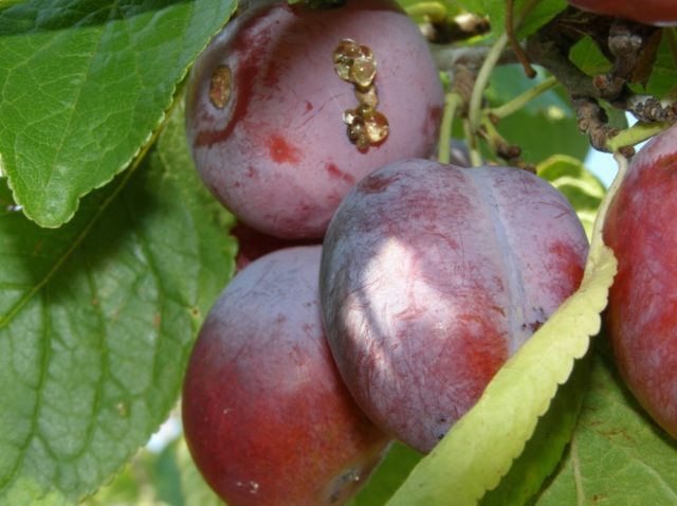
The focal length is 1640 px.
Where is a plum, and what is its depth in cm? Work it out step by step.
Position in the image: (440, 285)
Edges: (358, 401), (523, 170)
Size in pixels = sqrt((523 - 358)^2 + (401 - 170)^2) = 284 px
Physical size: about 4.3 cm
Depth = focal length * physical size / size in pixels = 1640 * 4.3 / 284 = 24.8 cm
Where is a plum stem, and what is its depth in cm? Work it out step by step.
Position in the image: (485, 80)
Edges: (470, 127), (504, 32)
Size in pixels = sqrt((504 - 470)^2 + (127 - 32)^2) = 101 px
Physical size: about 1.8 cm
Depth = focal length * physical size / size in pixels = 1640 * 1.8 / 101 = 29.2 cm
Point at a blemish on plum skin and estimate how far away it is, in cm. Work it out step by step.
Position in the image: (240, 79)
Edges: (211, 146), (259, 16)
Size in pixels = sqrt((259 - 211)^2 + (146 - 16)^2) = 139 px
Physical size: about 2.4 cm
Depth = focal length * physical size / size in pixels = 1640 * 2.4 / 139 = 28.3 cm
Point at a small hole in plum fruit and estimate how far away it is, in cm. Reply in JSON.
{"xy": [220, 86], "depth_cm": 28.7}
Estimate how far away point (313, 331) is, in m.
0.279
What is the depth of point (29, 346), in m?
0.314
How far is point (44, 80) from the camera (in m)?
0.269
